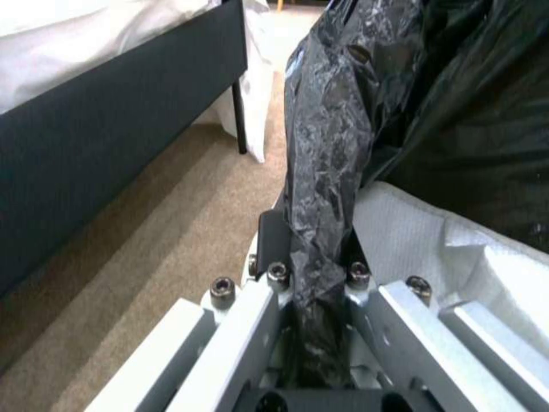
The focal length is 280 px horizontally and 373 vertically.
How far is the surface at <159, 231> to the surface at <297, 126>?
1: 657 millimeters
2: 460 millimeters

1

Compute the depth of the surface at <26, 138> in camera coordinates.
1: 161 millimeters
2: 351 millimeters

2

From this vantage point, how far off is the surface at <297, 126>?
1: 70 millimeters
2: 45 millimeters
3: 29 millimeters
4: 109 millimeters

4

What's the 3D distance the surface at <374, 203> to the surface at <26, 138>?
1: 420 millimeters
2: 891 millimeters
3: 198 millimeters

1

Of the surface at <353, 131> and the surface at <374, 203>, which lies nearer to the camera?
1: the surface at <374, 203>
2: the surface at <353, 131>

2

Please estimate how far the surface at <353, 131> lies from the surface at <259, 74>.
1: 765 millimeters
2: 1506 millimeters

1

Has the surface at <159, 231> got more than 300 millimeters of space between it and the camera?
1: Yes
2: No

1

